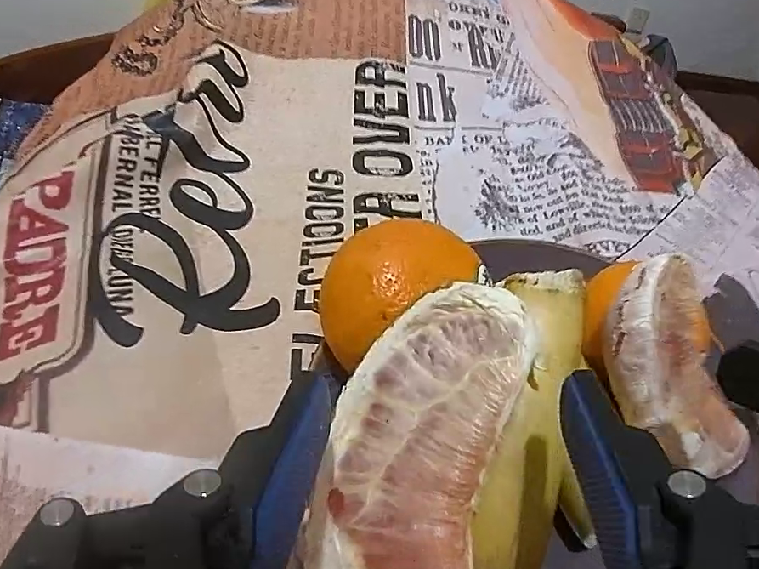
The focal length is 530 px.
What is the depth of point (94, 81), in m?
0.404
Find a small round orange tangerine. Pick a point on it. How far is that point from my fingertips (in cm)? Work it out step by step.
Where the fingertips would meet: at (448, 386), depth ≈ 13.1 cm
Small round orange tangerine: at (384, 267), depth ≈ 17.5 cm
Ahead = object depth − fingertip depth = 17.5 − 13.1 = 4.4 cm
Right of the fingertips ≈ -2.2 cm
Down from the fingertips ≈ -2.9 cm
Distance = √(ahead² + right² + down²) = √(4.4² + (-2.2)² + (-2.9)²) = 5.7 cm
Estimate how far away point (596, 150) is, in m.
0.378
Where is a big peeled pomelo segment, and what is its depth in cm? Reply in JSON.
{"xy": [421, 413], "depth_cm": 14.1}
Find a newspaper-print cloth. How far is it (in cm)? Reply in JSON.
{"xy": [124, 313], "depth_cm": 20.0}
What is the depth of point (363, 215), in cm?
30.1
